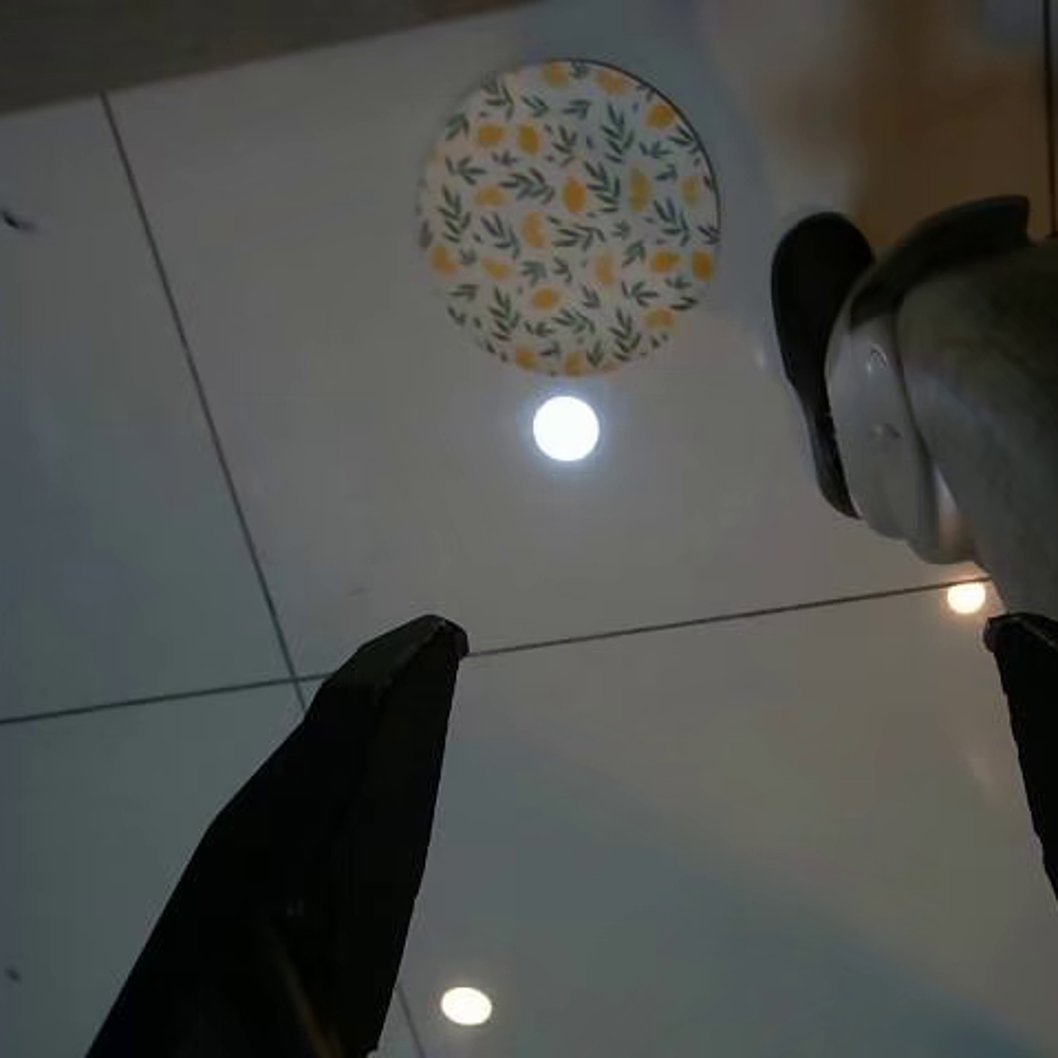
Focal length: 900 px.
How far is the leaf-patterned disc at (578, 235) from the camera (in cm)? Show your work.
Physical size ≈ 19.6 cm
Endpoints: (508, 71), (633, 360)
Size in the image = √((633 − 508)² + (360 − 71)²) = 315 px
Distance from the camera = focal length × physical size / size in the image = 900 × 19.6 / 315 = 56.0 cm
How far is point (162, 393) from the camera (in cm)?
62.7
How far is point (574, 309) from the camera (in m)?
0.61
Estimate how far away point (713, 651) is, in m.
0.68
